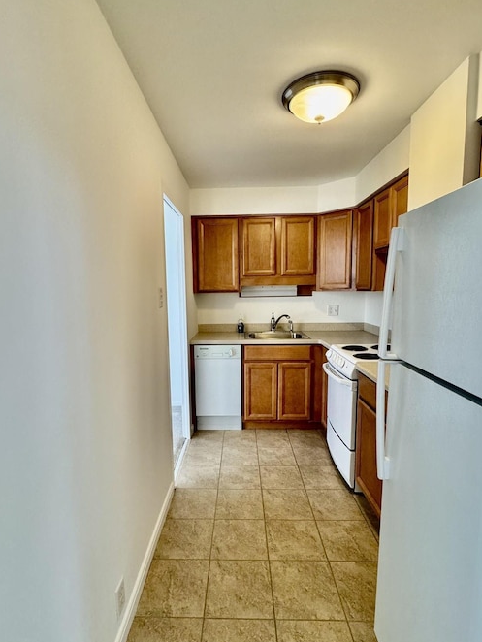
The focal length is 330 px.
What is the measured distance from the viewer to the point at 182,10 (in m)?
1.24

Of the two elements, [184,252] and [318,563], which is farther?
[184,252]

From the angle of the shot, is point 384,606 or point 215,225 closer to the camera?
point 384,606

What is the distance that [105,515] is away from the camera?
116cm

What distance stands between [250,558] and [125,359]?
1.27 metres

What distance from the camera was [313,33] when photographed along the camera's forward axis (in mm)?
1386

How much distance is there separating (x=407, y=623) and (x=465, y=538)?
499mm

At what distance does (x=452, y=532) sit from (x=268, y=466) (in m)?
1.98

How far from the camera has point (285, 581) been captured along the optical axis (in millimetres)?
1613

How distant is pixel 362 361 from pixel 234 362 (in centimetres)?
137

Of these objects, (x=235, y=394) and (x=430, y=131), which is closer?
(x=430, y=131)

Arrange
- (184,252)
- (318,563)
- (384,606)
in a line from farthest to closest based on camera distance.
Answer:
(184,252) > (318,563) > (384,606)

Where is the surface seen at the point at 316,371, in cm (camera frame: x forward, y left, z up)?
(325, -73, -50)

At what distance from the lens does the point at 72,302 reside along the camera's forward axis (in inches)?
37.6

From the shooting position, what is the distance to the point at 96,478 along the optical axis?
1095 mm

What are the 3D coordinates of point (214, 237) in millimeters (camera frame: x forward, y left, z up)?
(3486, 282, 875)

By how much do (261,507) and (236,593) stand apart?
0.65m

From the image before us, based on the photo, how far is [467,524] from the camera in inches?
30.7

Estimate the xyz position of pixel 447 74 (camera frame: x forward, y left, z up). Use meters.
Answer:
(1.69, -1.02, 1.22)

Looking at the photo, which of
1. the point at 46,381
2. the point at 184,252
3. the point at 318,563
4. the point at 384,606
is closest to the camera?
the point at 46,381

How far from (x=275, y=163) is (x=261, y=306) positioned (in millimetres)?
1516

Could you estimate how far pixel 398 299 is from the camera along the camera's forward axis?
3.75ft

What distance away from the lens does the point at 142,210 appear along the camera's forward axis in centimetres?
167
